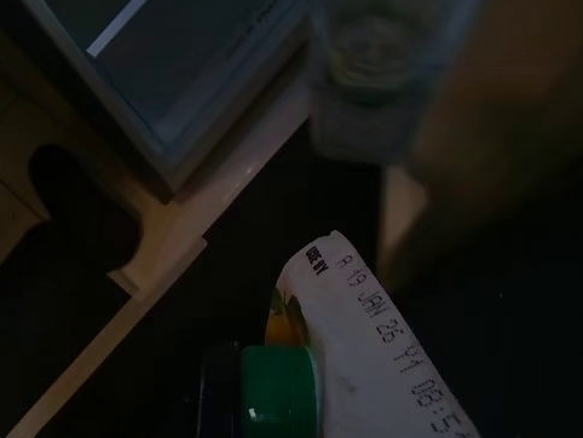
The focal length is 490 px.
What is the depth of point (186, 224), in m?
0.685
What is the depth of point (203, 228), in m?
0.680
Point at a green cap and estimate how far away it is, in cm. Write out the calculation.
Location: (281, 425)
Opposite edges: (241, 425), (318, 425)
Size in the image = 318 - 241 = 77 px
Real size ≈ 1.2 cm
Distance = focal length × real size / size in the image = 490 × 1.2 / 77 = 7.6 cm
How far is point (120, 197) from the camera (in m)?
0.704
